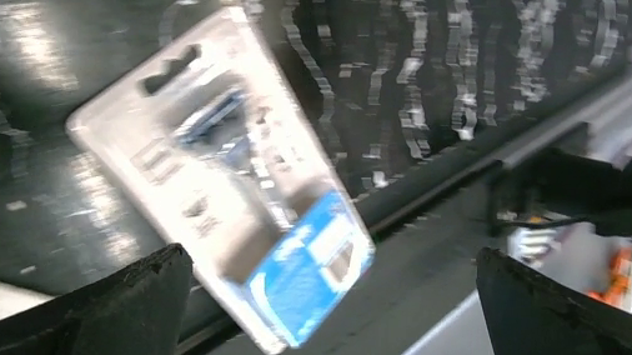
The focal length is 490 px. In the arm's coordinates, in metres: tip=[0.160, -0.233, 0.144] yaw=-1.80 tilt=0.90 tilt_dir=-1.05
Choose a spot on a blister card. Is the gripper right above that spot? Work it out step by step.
Blister card: at (204, 134)
Where the gripper would land: (160, 171)
Offset right in the picture ≈ 0.020 m
Offset up in the picture ≈ 0.018 m
Picture right, in the arm's axes = (cos(yaw), sin(yaw)) = (cos(-1.80), sin(-1.80)) = (-0.227, -0.974)
Picture up, in the arm's axes = (-sin(yaw), cos(yaw)) = (0.974, -0.227)
Move = offset right × picture right + offset up × picture up = 0.020 × (-0.227, -0.974) + 0.018 × (0.974, -0.227) = (0.013, -0.024) m
Target = tip + move = (0.160, -0.233) + (0.013, -0.024) = (0.173, -0.257) m
Distance to move = √(0.013² + (-0.024)²) = 0.027 m
Lined up (within 0.02 m)? 0.027 ≥ 0.02, so no
